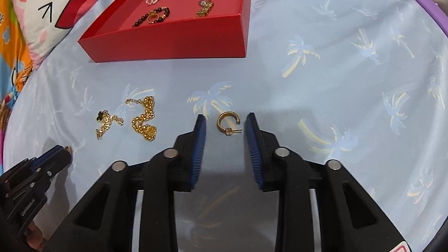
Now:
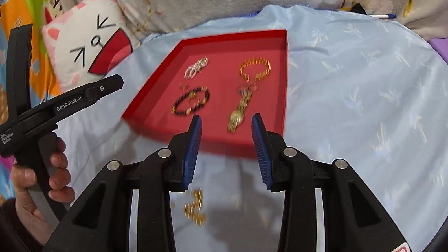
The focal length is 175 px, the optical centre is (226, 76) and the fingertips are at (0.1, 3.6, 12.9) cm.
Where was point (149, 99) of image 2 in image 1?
[109, 25]
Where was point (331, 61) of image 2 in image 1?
out of view
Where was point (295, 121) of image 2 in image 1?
[258, 20]
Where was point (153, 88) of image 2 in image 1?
[113, 14]
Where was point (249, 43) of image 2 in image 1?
out of view
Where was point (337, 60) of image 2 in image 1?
out of view
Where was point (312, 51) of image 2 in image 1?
out of view
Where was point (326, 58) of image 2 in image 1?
out of view
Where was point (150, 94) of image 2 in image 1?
[111, 20]
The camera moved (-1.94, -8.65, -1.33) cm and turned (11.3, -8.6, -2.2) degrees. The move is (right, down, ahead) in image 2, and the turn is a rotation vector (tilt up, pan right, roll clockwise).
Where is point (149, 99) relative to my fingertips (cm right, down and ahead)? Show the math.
Same point in image 1: (109, 25)
Lens distortion: too large to triangulate
Estimated depth ≈ 30.4 cm
Right of the camera ≈ -14.5 cm
Down from the camera ≈ 4.3 cm
Offset = (right, down, depth) - fingertips = (-14.5, 4.3, 30.4) - (0.1, 3.6, 12.9) = (-14.6, 0.7, 17.5) cm
Between the fingers? no
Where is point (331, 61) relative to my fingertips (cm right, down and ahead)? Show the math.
Same point in image 1: out of view, so can't triangulate
Estimated depth ≈ 27.6 cm
Right of the camera ≈ 19.2 cm
Down from the camera ≈ -2.9 cm
Offset = (right, down, depth) - fingertips = (19.2, -2.9, 27.6) - (0.1, 3.6, 12.9) = (19.1, -6.5, 14.7) cm
Between the fingers? no
